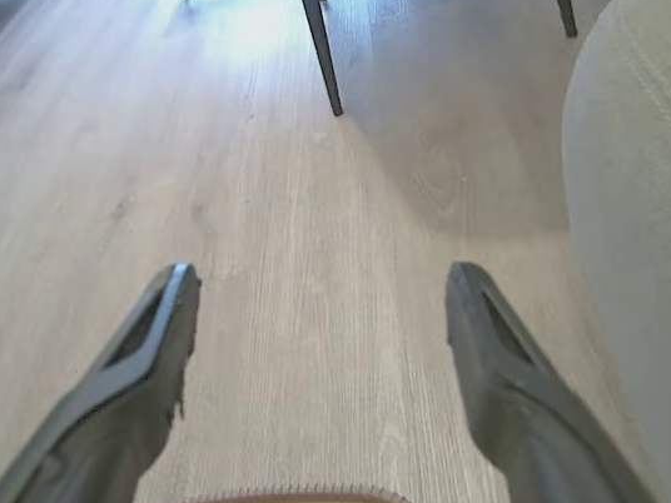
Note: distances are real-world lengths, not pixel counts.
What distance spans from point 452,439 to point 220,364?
0.967ft

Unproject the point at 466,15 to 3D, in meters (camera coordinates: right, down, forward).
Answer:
(0.237, -0.426, 1.081)

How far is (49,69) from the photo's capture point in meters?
1.71

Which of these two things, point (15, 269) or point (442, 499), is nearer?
point (442, 499)

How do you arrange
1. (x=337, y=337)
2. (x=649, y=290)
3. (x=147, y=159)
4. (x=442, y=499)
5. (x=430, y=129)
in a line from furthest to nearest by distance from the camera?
(x=147, y=159)
(x=430, y=129)
(x=337, y=337)
(x=442, y=499)
(x=649, y=290)

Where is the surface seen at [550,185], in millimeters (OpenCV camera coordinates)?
(260, -80, 752)

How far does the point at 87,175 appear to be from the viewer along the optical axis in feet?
3.93

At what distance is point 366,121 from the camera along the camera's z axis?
97.9 cm

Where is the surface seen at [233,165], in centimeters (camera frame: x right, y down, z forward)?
(-17.3, -14.5, 103.3)

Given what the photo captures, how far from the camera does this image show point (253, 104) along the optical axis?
3.754 ft

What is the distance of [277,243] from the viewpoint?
2.820ft

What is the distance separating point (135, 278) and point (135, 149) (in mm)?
377

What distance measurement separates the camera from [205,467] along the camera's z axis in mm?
667

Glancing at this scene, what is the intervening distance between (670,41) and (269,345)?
0.54 metres

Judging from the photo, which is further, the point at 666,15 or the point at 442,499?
the point at 442,499

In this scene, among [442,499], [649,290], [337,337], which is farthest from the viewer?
[337,337]

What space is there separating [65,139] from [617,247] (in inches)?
49.74

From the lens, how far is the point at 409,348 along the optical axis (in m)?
0.67

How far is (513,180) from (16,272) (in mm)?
831

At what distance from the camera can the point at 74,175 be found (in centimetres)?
121.3

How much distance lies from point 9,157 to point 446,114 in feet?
3.40

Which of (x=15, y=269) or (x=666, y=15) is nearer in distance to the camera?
(x=666, y=15)

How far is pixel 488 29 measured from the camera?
1030mm
